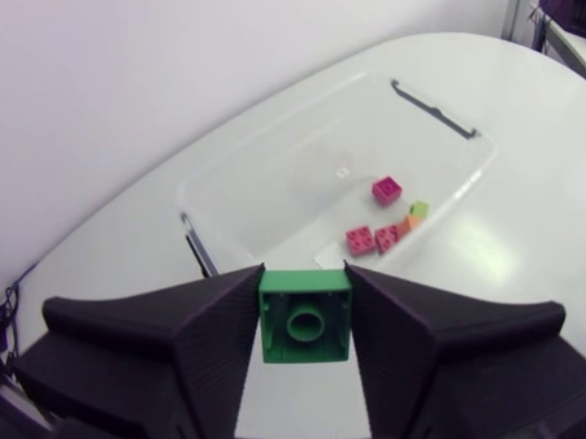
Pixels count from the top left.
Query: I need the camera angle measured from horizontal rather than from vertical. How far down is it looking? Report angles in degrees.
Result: 59 degrees.
